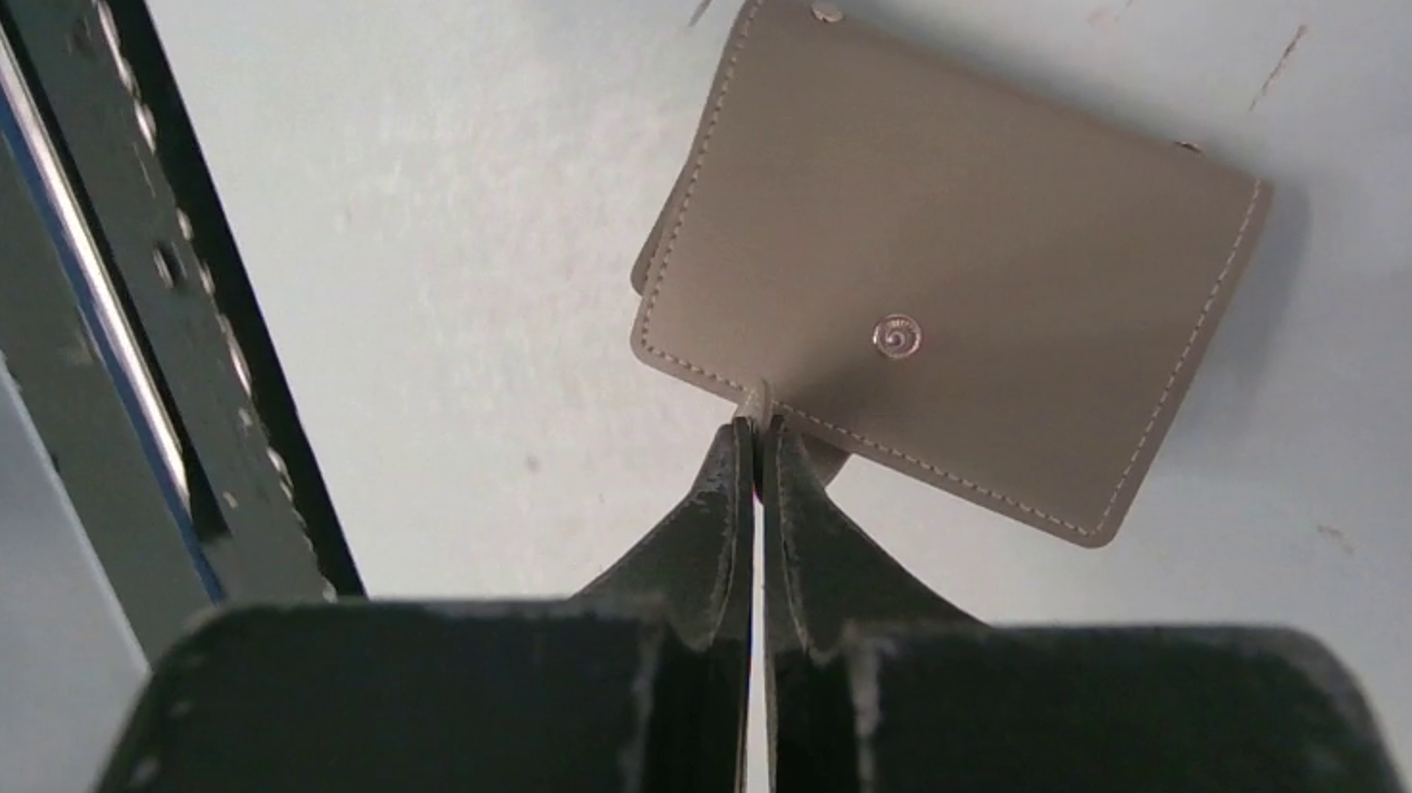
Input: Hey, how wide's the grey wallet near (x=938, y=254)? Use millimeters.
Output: 102 mm
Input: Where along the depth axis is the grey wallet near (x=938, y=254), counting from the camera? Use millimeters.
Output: I'd estimate 154 mm.
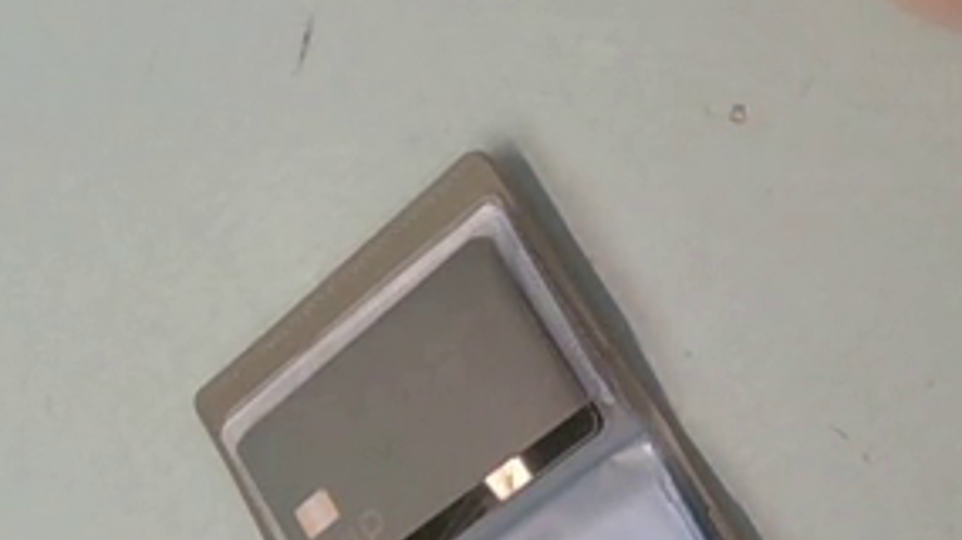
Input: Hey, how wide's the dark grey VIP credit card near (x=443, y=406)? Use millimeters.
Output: 53 mm
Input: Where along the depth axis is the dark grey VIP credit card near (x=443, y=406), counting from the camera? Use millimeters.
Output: I'd estimate 337 mm.
